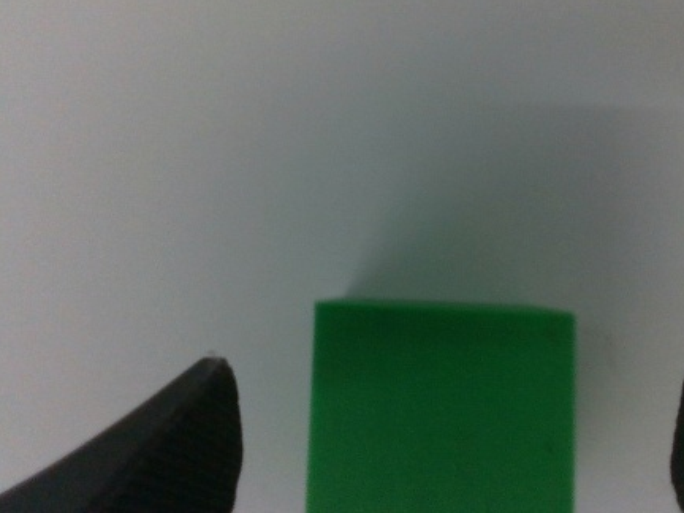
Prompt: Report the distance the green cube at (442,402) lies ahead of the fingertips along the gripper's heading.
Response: 1.9 centimetres

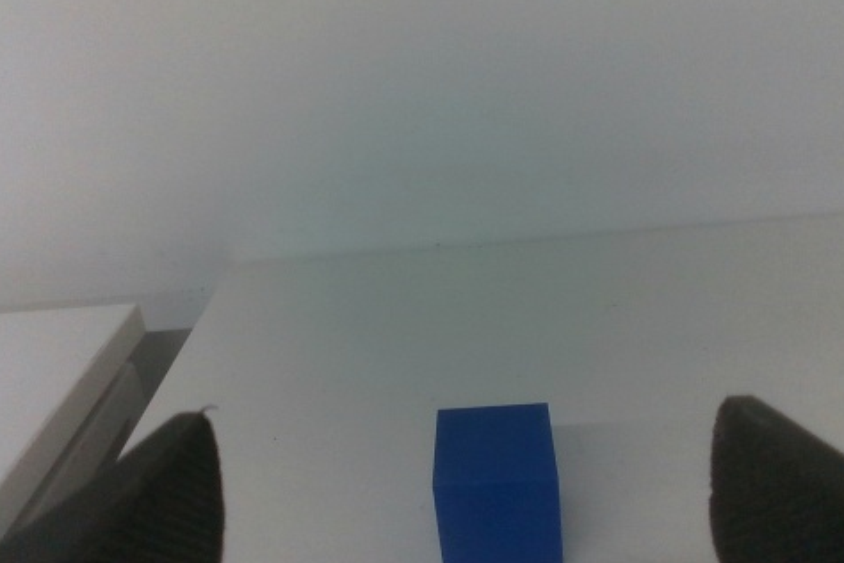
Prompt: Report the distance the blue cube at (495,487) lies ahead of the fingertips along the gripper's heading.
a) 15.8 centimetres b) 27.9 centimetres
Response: a)

